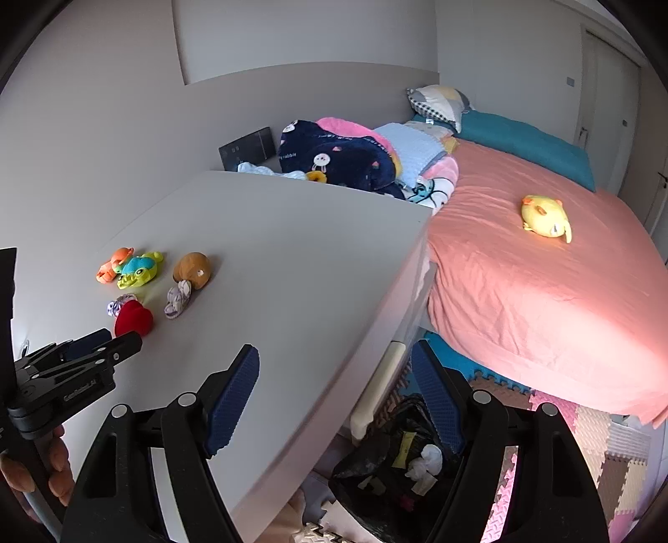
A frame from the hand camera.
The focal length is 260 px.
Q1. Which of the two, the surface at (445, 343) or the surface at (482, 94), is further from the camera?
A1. the surface at (482, 94)

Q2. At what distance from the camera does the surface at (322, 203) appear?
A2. 323 mm

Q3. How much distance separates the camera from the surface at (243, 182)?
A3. 409 mm

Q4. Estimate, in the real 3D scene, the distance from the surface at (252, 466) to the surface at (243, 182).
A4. 421 mm

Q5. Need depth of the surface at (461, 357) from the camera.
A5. 902 mm

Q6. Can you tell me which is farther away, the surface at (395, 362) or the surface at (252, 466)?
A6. the surface at (395, 362)

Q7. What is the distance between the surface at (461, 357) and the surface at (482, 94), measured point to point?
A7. 2515 mm

